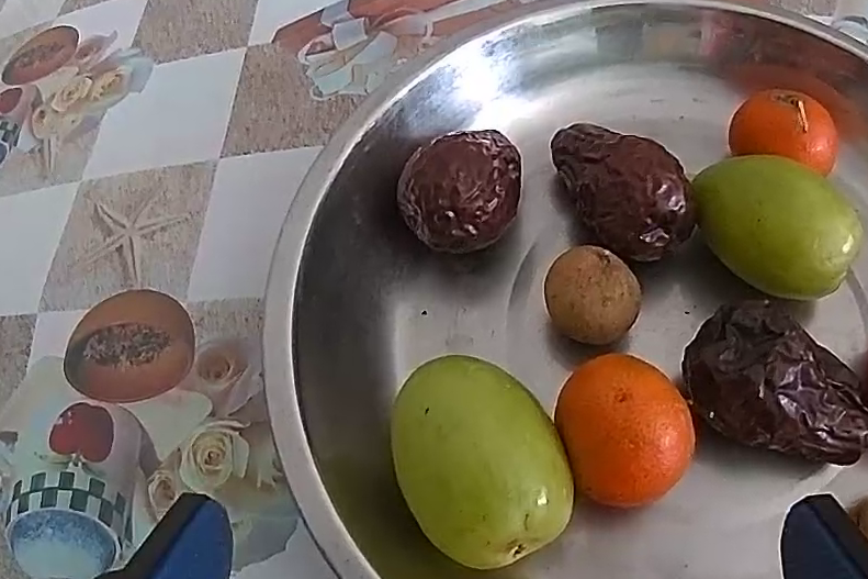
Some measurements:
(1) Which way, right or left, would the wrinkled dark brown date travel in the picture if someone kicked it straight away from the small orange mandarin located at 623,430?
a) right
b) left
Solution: a
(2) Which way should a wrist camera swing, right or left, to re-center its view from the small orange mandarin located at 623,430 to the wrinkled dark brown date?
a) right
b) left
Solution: a
